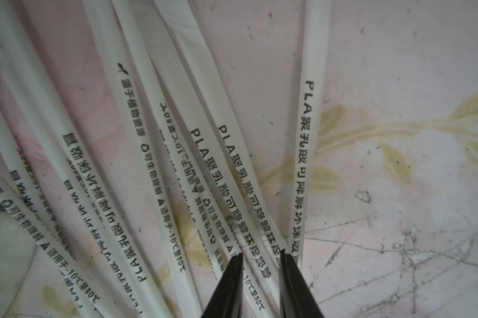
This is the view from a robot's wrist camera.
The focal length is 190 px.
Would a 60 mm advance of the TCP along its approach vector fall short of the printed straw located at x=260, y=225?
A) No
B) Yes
A)
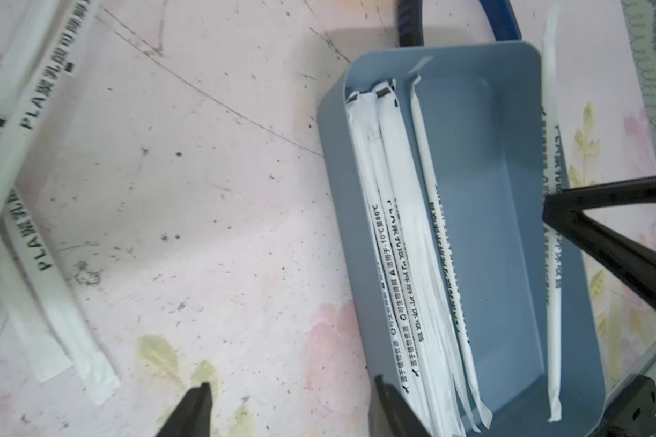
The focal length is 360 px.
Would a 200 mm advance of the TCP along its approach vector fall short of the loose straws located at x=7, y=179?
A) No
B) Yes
A)
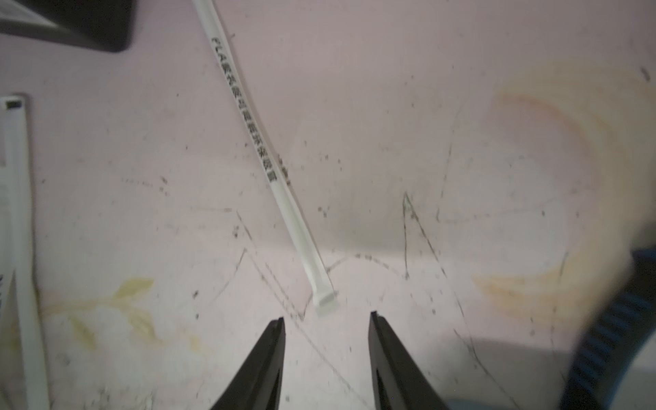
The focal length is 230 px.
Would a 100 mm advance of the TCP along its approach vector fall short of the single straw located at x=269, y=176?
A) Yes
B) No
B)
